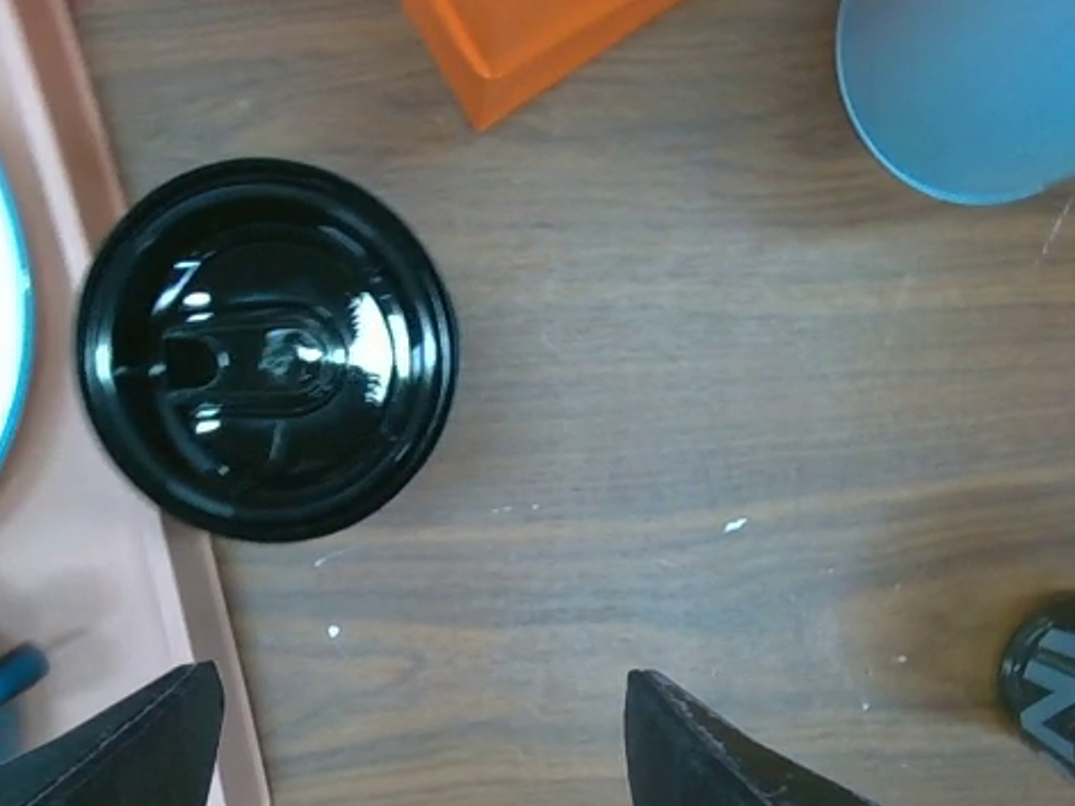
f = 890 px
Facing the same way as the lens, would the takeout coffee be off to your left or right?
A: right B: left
B
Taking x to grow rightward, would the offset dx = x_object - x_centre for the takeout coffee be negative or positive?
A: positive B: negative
B
